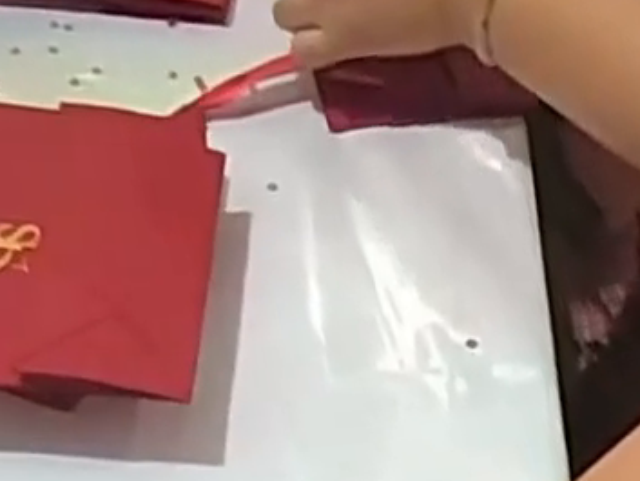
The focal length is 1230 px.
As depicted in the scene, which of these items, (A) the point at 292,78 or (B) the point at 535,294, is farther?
(A) the point at 292,78

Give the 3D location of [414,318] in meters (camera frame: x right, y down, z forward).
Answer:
(0.043, 0.036, 0.563)

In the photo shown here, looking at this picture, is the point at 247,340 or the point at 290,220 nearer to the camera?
the point at 247,340

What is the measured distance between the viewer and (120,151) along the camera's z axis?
0.564 meters

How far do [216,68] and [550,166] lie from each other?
0.187m

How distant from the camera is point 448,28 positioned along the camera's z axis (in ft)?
1.986

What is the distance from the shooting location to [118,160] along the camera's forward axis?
0.558m

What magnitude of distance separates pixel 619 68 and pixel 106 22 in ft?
0.965

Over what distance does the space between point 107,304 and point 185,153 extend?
0.105m

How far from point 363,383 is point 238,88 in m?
0.193

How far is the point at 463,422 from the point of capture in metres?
0.527

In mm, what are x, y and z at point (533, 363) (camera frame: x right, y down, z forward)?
(95, 55, 547)

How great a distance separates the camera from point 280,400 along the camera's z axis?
517mm

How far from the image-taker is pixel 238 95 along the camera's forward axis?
2.124 feet

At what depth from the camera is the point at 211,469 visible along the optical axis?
49.3 cm

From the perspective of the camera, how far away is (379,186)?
0.622 metres

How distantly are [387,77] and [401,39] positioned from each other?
0.080ft

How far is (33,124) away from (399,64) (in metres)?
0.184

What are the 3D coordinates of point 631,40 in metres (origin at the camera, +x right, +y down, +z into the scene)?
(0.132, -0.085, 0.526)

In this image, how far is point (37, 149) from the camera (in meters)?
0.558
